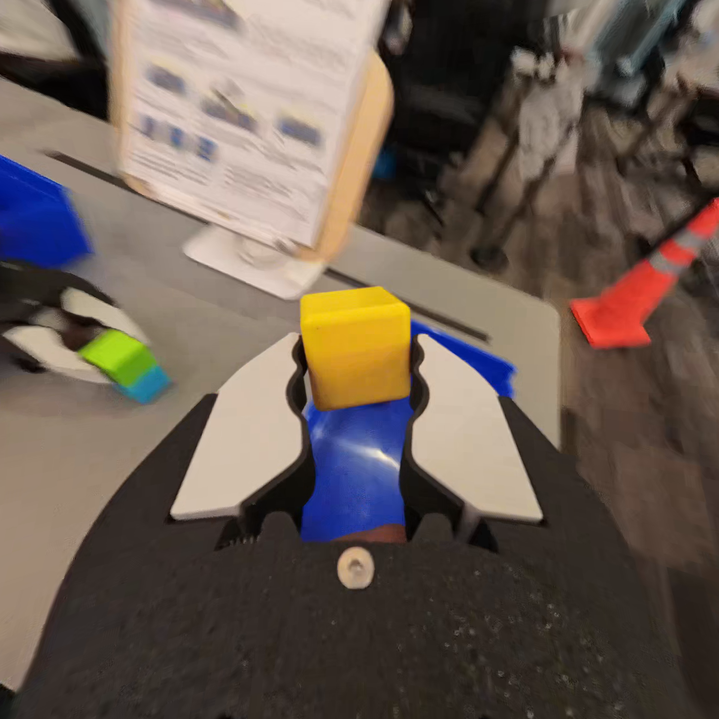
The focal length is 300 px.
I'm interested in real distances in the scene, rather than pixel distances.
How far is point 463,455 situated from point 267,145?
431 millimetres

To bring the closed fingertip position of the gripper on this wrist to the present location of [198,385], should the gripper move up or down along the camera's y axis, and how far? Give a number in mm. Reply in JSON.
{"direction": "down", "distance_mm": 45}

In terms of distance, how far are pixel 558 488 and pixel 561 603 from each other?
0.084 ft

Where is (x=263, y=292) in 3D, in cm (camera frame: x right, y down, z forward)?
(-16.5, -11.5, 51.7)

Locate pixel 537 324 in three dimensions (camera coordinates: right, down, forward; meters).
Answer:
(0.351, -0.070, 0.595)

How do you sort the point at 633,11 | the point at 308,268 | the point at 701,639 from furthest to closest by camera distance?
the point at 633,11 > the point at 701,639 > the point at 308,268

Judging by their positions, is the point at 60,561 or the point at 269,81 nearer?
the point at 60,561

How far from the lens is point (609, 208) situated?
2.591 m

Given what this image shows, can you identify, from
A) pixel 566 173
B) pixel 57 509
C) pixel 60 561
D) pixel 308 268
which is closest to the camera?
pixel 60 561

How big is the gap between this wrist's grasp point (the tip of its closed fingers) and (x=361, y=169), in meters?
0.307

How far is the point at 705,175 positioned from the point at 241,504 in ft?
17.442

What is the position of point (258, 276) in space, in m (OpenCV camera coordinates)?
(-0.177, -0.146, 0.529)

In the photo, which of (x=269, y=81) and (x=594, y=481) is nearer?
(x=269, y=81)

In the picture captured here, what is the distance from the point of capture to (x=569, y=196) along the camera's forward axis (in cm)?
259.2

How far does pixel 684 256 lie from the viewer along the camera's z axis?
4.115 feet

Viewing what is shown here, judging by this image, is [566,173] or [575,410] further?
[566,173]

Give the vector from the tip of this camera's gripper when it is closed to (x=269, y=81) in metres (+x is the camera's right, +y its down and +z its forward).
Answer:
(-0.101, -0.306, 0.199)

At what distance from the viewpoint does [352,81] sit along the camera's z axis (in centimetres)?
33.0

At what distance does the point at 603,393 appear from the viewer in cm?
145.5

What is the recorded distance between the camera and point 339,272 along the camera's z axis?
1.898 ft

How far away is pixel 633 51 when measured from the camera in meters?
1.127

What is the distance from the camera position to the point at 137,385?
0.355 meters

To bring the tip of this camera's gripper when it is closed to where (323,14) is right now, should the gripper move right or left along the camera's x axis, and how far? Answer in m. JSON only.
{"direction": "left", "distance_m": 0.037}

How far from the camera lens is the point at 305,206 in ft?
1.264

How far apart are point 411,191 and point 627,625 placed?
94.97 inches

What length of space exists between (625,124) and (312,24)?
5.954 metres

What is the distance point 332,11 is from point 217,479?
45.9 cm
